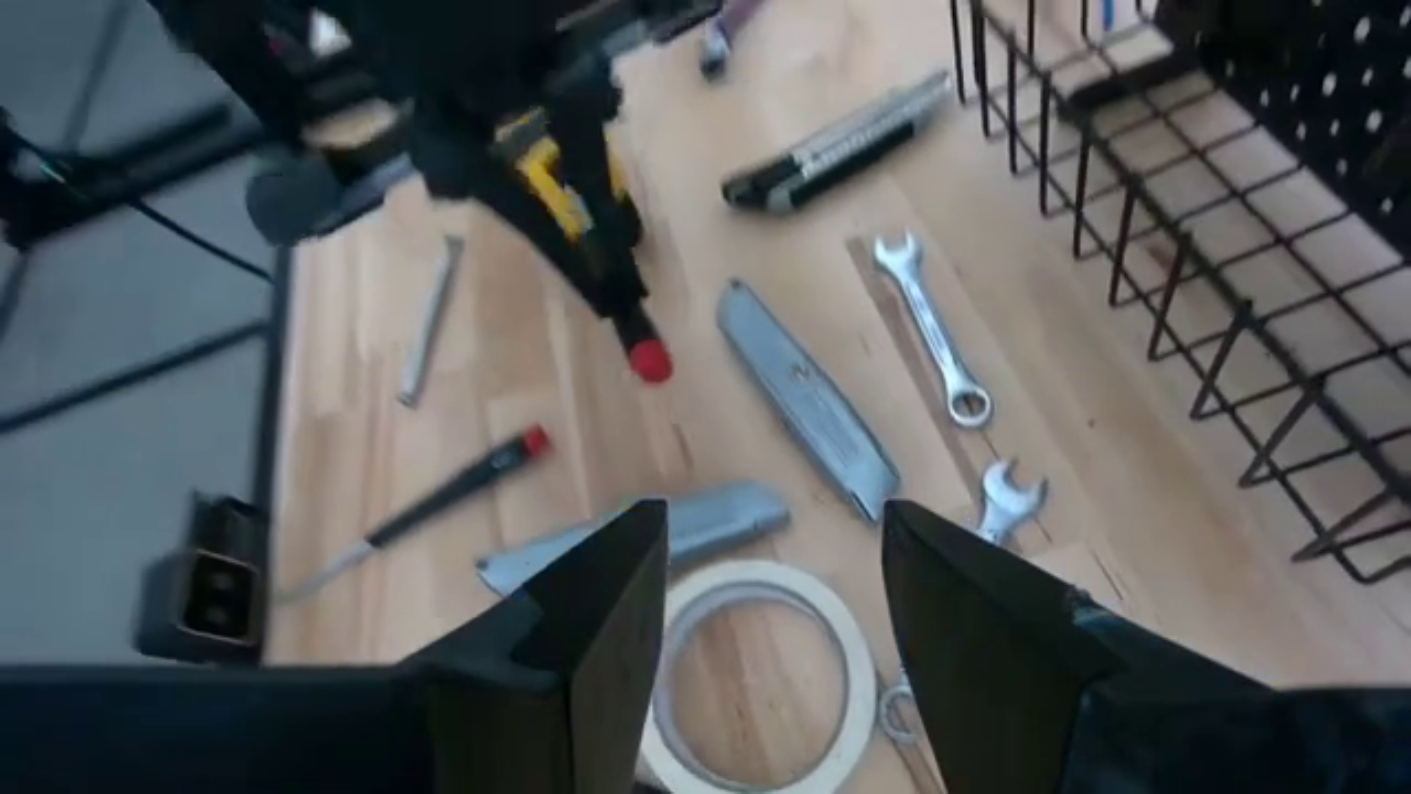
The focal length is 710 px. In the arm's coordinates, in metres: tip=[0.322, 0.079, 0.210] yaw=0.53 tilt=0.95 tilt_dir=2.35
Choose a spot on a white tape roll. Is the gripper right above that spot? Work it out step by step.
White tape roll: at (722, 585)
Where the gripper would land: (908, 711)
Gap right in the picture ≈ -0.071 m
Gap up in the picture ≈ 0.052 m
Picture right, in the arm's axes = (cos(yaw), sin(yaw)) = (cos(0.53), sin(0.53)) = (0.863, 0.506)
Picture up, in the arm's axes = (-sin(yaw), cos(yaw)) = (-0.506, 0.863)
Move = gap right × picture right + gap up × picture up = -0.071 × (0.863, 0.506) + 0.052 × (-0.506, 0.863) = (-0.088, 0.009) m
New position = tip + move = (0.322, 0.079) + (-0.088, 0.009) = (0.234, 0.088) m
Distance to move = √((-0.088)² + 0.009²) = 0.088 m
Lined up (within 0.02 m)? 0.088 ≥ 0.02, so no
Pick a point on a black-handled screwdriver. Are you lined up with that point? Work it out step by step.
Black-handled screwdriver: at (508, 459)
Where the gripper would land: (908, 711)
Gap right in the picture ≈ -0.188 m
Gap up in the picture ≈ 0.130 m
Picture right, in the arm's axes = (cos(yaw), sin(yaw)) = (cos(0.53), sin(0.53)) = (0.863, 0.506)
Picture up, in the arm's axes = (-sin(yaw), cos(yaw)) = (-0.506, 0.863)
Move = gap right × picture right + gap up × picture up = -0.188 × (0.863, 0.506) + 0.130 × (-0.506, 0.863) = (-0.228, 0.017) m
New position = tip + move = (0.322, 0.079) + (-0.228, 0.017) = (0.094, 0.096) m
Distance to move = √((-0.228)² + 0.017²) = 0.229 m
Lined up (within 0.02 m)? 0.229 ≥ 0.02, so no
